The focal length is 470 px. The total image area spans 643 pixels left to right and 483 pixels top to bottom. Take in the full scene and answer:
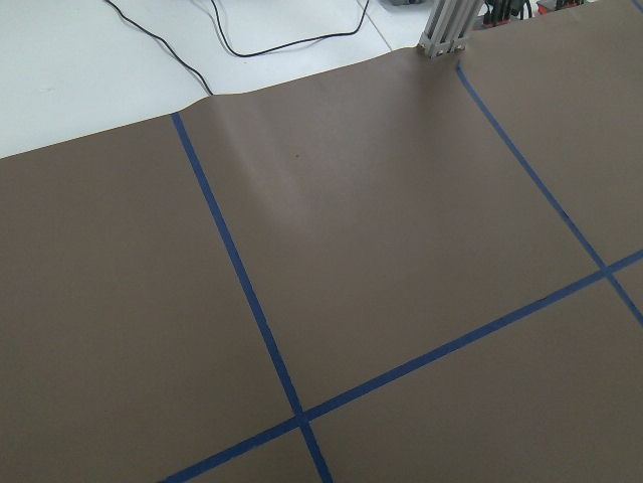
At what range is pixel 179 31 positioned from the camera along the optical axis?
794mm

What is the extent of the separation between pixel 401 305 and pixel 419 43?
397 mm

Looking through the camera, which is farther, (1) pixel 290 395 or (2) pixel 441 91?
(2) pixel 441 91

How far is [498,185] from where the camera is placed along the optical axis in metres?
0.60

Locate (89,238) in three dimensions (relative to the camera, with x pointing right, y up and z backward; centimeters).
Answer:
(-25.1, 0.6, -50.6)

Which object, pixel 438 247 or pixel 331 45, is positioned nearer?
pixel 438 247

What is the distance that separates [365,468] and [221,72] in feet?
2.05

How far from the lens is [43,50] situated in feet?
2.43

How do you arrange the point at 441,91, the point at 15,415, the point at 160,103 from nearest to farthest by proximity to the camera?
1. the point at 15,415
2. the point at 441,91
3. the point at 160,103

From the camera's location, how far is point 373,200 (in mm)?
566

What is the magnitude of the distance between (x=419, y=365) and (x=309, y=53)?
1.872 feet

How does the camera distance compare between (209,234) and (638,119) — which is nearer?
(209,234)

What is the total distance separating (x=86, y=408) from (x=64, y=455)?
4.2 cm

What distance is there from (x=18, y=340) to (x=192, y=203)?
22.0 centimetres

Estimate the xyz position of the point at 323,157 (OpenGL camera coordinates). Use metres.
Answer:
(0.001, 0.109, -0.586)

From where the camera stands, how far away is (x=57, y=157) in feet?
1.79

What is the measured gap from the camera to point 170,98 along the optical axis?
0.73 meters

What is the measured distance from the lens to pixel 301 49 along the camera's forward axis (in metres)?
0.81

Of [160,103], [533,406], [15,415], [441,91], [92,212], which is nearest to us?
[15,415]

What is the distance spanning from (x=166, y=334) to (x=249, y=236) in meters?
0.14

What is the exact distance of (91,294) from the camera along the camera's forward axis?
481mm

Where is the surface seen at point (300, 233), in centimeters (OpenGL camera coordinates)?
(-2.4, 1.2, -53.6)

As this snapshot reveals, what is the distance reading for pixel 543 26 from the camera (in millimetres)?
740
